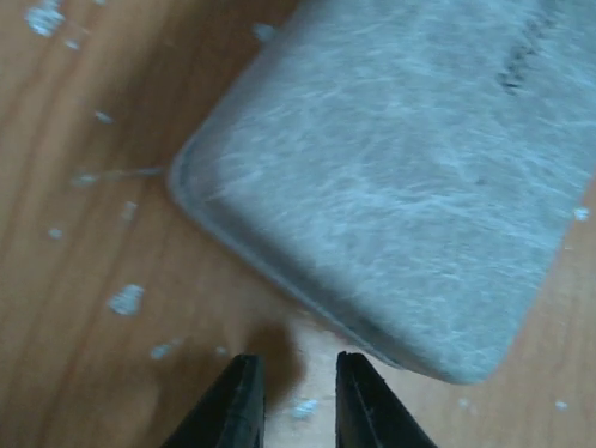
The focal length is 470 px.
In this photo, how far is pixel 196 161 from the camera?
0.223ft

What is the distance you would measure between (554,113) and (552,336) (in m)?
0.077

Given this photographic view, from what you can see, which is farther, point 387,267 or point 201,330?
point 201,330

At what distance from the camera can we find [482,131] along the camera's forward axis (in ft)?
0.270

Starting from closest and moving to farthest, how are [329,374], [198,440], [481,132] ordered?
[198,440] → [481,132] → [329,374]

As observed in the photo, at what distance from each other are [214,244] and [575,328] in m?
0.114

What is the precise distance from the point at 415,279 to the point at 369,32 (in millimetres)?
40

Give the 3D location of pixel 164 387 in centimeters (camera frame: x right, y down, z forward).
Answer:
(-2.7, 3.3, 9.4)

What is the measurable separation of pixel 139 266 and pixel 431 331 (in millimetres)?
56

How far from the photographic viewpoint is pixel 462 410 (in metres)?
0.124

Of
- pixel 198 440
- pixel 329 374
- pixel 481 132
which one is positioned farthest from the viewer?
pixel 329 374

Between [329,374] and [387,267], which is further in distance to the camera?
[329,374]

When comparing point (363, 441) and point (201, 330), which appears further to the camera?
point (201, 330)

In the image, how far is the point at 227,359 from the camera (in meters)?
0.099

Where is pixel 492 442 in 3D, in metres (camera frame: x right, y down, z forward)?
(0.053, 0.059, 0.128)

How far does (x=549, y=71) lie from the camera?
89mm

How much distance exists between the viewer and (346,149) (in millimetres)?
72

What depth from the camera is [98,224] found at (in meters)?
0.089

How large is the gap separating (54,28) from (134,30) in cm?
1.5

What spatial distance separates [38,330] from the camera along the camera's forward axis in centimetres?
8.5

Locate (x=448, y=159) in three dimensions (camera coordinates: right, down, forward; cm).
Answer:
(2.5, -1.1, 7.9)

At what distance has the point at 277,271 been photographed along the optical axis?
8.3cm

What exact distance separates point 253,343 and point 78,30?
0.237ft
